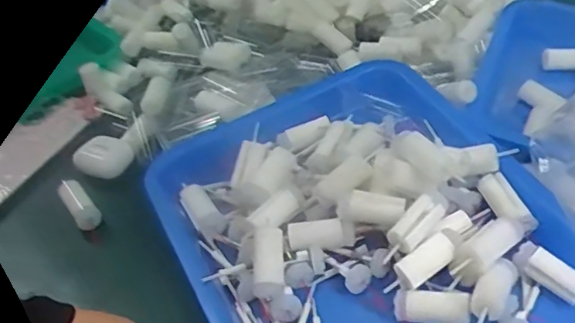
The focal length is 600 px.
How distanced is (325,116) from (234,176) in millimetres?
101

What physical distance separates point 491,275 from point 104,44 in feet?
1.536

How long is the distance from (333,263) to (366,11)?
1.056ft

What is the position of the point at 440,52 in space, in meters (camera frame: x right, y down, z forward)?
(0.153, -0.109, 0.601)

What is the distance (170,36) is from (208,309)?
0.324 meters

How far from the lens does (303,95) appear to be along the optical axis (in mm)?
559

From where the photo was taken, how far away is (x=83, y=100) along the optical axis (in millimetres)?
603

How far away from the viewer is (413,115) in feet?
1.777

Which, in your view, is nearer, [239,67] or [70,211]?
[70,211]

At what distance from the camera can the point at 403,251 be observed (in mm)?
414

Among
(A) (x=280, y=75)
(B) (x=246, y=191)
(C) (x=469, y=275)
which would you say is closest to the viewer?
(C) (x=469, y=275)

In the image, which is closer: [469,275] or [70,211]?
[469,275]

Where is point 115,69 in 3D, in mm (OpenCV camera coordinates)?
(-183, -98, 641)

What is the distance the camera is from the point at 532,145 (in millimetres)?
489

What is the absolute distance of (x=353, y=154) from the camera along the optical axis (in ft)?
1.512

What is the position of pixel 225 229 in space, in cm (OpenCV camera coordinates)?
(-4.8, 5.3, 46.9)

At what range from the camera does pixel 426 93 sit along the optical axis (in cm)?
53.9

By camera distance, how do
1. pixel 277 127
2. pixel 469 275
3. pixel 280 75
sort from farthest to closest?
pixel 280 75 → pixel 277 127 → pixel 469 275

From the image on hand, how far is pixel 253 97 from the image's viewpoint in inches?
23.42

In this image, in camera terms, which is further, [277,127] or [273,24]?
[273,24]

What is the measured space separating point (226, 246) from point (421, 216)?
15.2 centimetres

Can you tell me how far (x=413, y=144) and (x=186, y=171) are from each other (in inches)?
7.48

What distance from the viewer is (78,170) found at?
1.758 feet
